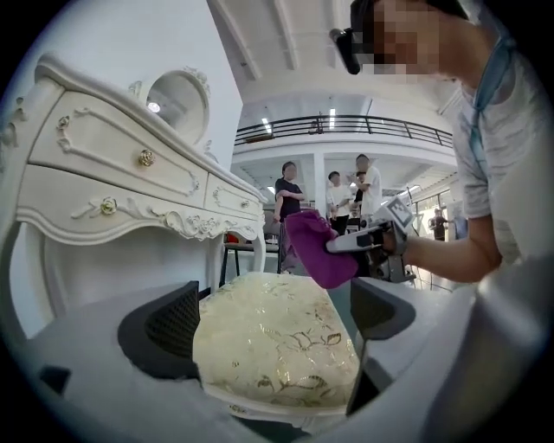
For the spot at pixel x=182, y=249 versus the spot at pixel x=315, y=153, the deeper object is the spot at pixel x=315, y=153.
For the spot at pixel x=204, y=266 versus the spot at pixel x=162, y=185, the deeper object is the spot at pixel x=204, y=266.
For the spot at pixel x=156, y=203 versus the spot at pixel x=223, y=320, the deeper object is the spot at pixel x=156, y=203.
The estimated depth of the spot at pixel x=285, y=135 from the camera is 319.0 cm.
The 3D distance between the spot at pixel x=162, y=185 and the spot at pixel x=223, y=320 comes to 28.7 cm.
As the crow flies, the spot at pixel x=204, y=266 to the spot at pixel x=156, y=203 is 81.1 cm.
